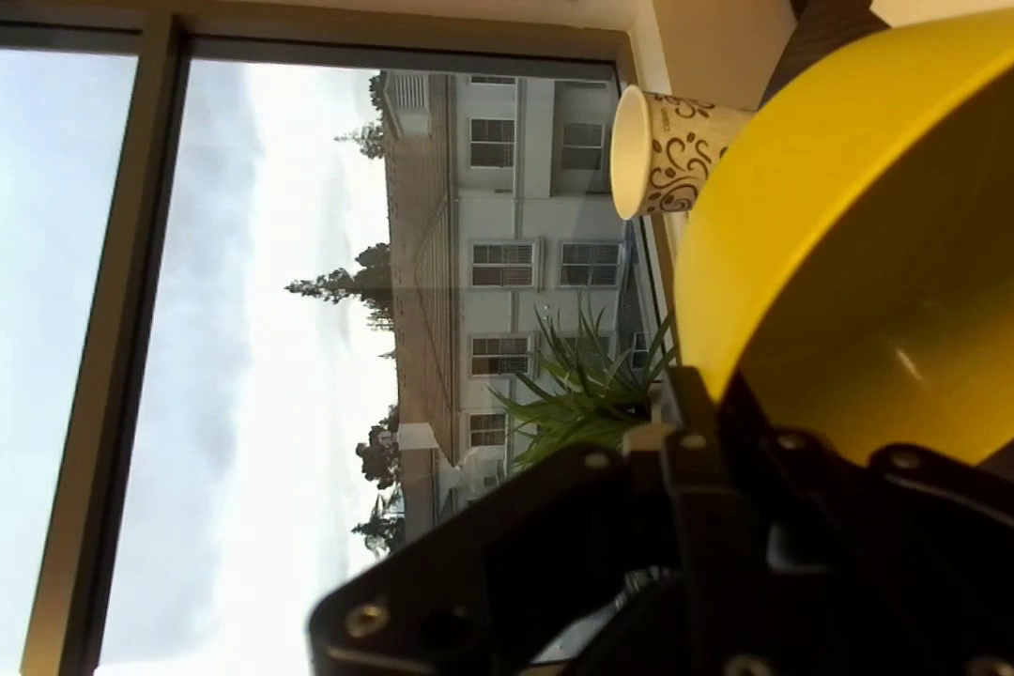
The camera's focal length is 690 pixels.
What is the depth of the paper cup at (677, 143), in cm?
44.0
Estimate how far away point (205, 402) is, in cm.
121.4
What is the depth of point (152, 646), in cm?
107.7
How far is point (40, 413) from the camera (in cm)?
113.4
